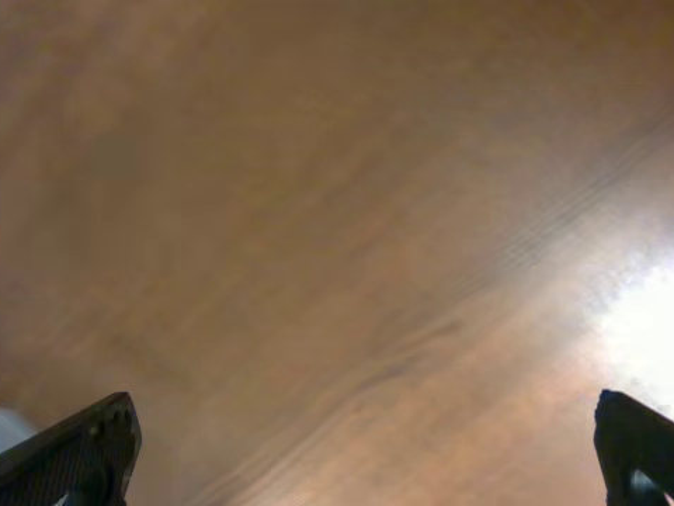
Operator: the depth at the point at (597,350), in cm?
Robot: ~31.3 centimeters.
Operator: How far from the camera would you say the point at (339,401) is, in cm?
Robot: ~33.9 centimeters.
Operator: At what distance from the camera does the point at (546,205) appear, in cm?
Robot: ~30.0 centimeters.
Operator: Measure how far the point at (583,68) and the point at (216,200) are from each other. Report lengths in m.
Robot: ~0.258 meters.
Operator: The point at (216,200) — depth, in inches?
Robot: ~12.6 inches.
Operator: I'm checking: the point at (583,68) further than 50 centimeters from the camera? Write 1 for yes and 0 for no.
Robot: 0
